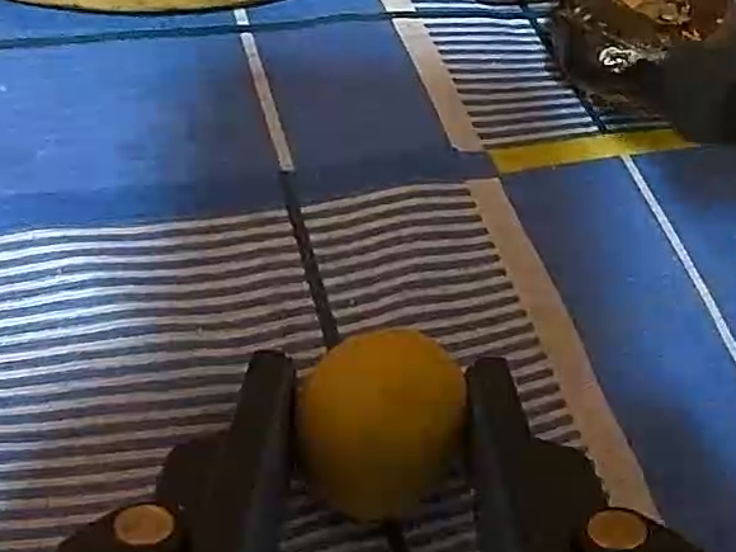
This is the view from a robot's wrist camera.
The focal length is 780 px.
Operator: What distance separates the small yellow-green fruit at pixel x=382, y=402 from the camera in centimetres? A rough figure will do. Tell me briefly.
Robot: Maybe 11 cm.
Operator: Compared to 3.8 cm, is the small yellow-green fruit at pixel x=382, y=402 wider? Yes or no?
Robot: No.
